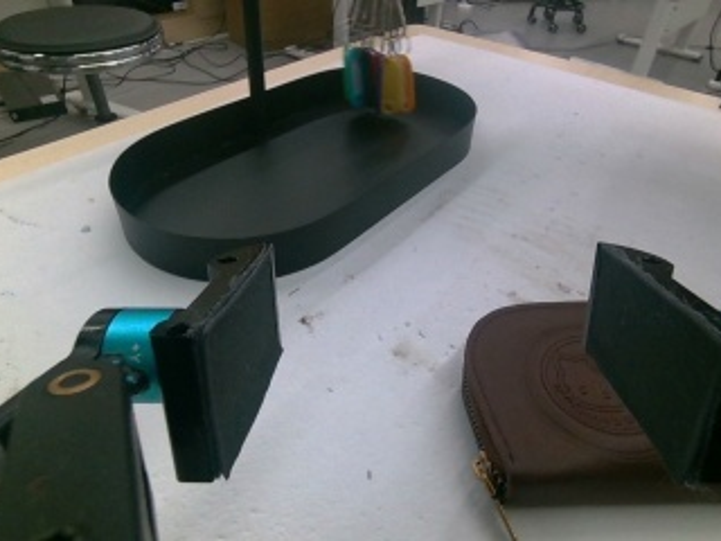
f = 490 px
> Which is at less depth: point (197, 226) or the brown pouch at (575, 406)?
The brown pouch at (575, 406).
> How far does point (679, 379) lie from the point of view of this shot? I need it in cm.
7.5 cm, roughly.
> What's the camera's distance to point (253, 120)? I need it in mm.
385 mm from the camera.
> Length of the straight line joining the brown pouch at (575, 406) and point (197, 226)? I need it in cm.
About 23.3 cm.
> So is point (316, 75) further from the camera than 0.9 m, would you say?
no
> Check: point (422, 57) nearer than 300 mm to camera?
no
